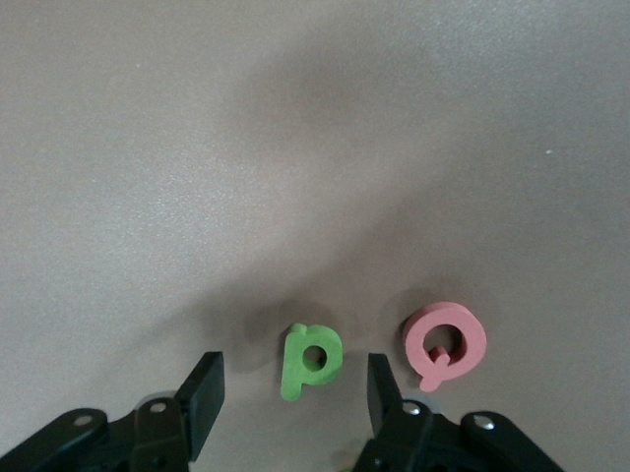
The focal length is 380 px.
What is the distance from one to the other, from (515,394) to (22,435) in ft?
0.74

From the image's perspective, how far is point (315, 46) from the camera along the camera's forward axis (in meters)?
0.14

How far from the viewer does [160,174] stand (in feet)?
0.49

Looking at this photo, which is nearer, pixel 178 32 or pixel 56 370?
pixel 178 32

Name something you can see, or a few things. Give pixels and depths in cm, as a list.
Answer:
- small green foam letter (310, 358): 16.5 cm

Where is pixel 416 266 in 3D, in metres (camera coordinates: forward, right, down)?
(0.156, 0.040, 0.011)

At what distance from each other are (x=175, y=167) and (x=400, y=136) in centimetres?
8.7

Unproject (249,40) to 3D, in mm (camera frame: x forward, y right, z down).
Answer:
(137, -25, -72)

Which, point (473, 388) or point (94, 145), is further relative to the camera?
point (473, 388)

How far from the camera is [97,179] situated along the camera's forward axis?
0.487 ft

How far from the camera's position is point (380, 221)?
15.2 centimetres

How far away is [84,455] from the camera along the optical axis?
0.10 m

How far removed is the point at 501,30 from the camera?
13.7cm

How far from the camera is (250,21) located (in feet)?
0.45

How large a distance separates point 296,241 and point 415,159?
56mm

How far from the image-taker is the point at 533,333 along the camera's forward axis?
16.3 cm

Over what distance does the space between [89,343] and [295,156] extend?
0.395 feet
